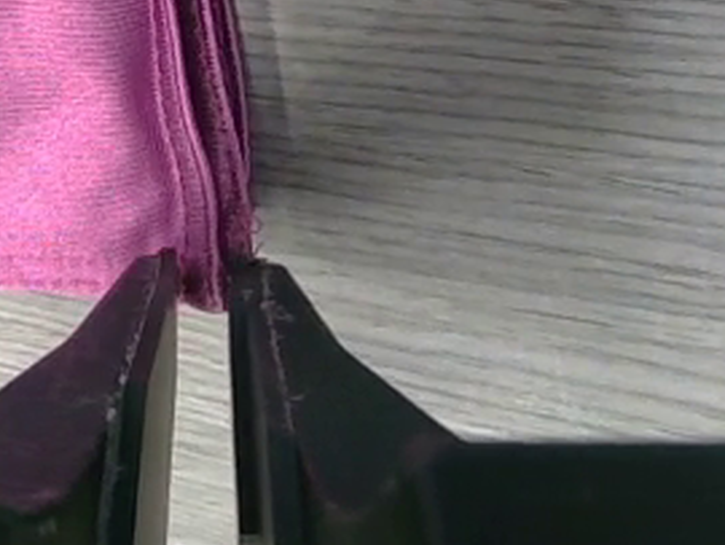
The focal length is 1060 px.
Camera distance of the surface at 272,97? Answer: Close to 14.5 centimetres.
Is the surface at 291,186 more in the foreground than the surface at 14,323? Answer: Yes
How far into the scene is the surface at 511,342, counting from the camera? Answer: Approximately 15.7 centimetres.
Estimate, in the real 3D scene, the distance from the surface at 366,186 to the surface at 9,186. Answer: 6.1 centimetres or so.
